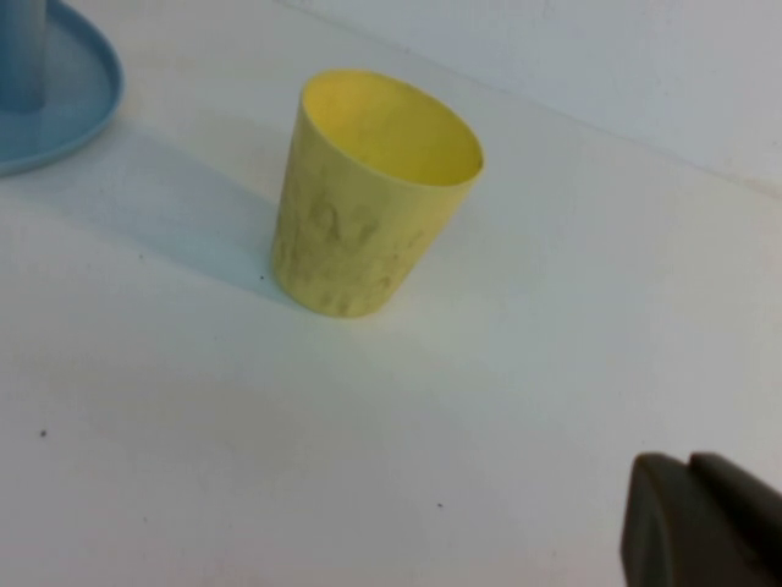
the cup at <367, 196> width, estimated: 7 centimetres
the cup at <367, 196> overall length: 10 centimetres
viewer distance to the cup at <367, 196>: 27 centimetres
